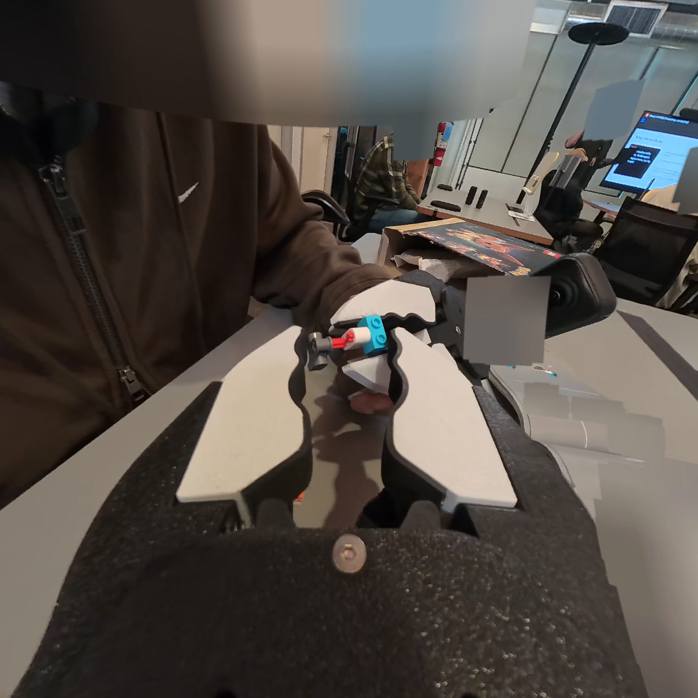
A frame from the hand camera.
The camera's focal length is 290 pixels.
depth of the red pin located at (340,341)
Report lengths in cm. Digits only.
13.4

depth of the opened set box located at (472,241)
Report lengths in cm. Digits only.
54.2

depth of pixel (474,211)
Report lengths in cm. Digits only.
185.2

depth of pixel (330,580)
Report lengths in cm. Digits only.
4.7

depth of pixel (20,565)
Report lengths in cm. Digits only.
15.5

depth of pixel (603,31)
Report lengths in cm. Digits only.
213.1

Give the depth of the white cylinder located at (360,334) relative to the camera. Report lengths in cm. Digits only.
13.3

